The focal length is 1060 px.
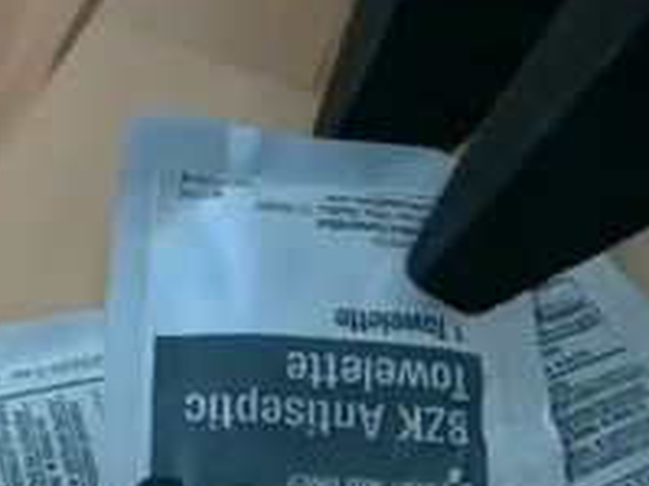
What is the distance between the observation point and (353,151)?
5.06 inches

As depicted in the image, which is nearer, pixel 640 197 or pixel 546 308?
pixel 640 197

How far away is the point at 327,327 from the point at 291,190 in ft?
0.057

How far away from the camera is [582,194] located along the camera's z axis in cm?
10.8

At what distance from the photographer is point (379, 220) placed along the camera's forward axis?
124mm

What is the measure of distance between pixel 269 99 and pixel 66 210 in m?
0.033

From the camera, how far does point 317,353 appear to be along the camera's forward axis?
4.48 inches

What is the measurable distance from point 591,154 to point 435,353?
27mm

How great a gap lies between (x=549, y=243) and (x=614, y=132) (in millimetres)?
13

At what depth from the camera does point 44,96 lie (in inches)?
5.51

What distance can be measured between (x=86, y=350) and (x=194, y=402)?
1.6 centimetres

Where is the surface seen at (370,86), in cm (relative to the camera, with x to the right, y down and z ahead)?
(0.5, -1.8, 13.0)

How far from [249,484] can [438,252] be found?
0.031 metres

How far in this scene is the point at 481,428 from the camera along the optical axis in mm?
116

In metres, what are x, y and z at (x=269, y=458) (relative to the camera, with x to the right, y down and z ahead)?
(-0.006, 0.022, 0.108)

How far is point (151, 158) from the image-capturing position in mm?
123

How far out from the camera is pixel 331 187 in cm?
12.5

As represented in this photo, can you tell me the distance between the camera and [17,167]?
0.132 metres

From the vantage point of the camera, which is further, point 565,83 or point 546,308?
point 546,308

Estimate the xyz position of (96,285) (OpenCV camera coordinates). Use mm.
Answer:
(-27, 5, 124)
